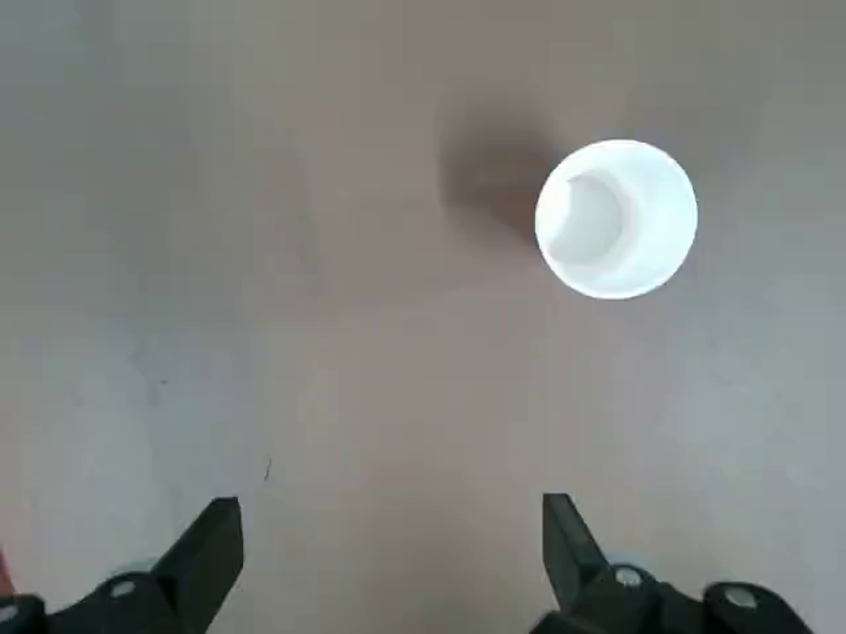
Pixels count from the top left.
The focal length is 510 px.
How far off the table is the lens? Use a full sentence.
The camera is 341 mm above the table.

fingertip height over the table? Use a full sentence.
To bring its tips level with the table, the hand must descend 199 mm.

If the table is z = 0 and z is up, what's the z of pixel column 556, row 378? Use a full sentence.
Pixel column 556, row 378 is 0 mm above the table.

